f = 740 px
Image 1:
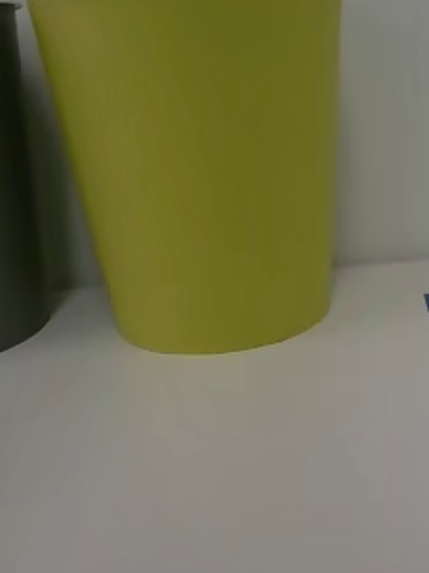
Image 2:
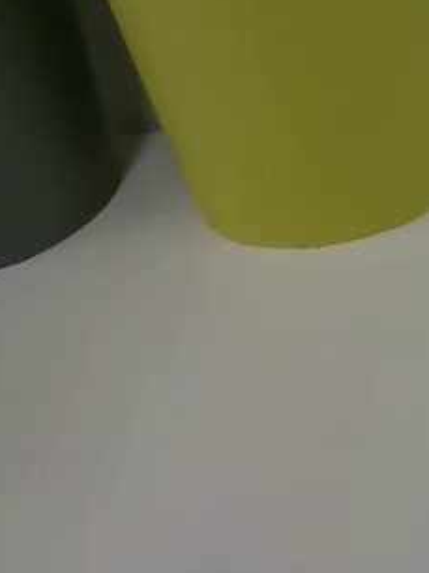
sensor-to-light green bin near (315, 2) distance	30.5 cm
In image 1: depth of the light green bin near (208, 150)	43.7 cm
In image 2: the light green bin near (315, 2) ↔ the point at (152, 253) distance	16.3 cm
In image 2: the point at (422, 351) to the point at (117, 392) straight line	13.1 cm
